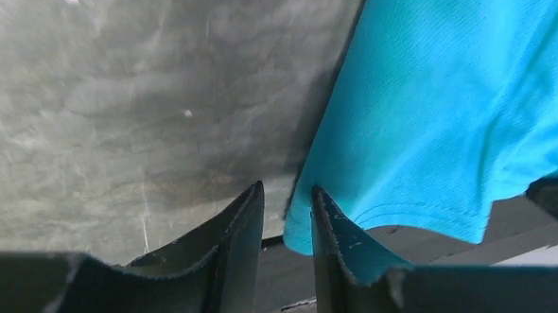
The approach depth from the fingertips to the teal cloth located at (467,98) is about 2.3 cm.
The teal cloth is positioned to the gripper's right.
